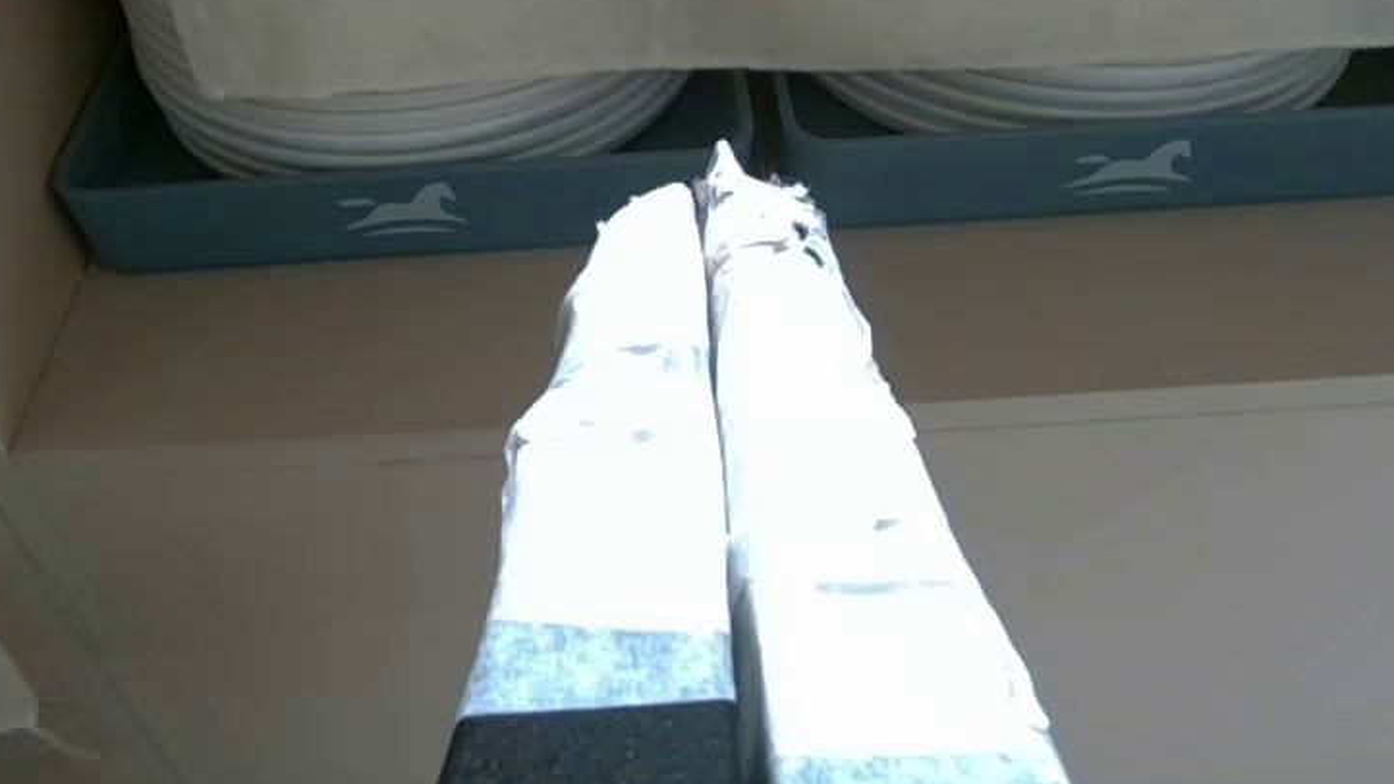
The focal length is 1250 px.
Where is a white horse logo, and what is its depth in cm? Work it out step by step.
Position in the image: (392, 219)
Edges: (348, 224), (445, 206)
Apparent span = √((445 - 348)² + (224 - 206)²) = 99 px
Real span ≈ 3.6 cm
Depth = focal length · real span / apparent span = 1250 · 3.6 / 99 = 45.5 cm
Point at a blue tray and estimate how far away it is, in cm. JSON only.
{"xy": [1389, 132], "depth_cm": 42.7}
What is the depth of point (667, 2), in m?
0.390
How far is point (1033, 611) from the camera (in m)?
0.464
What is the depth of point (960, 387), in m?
0.396
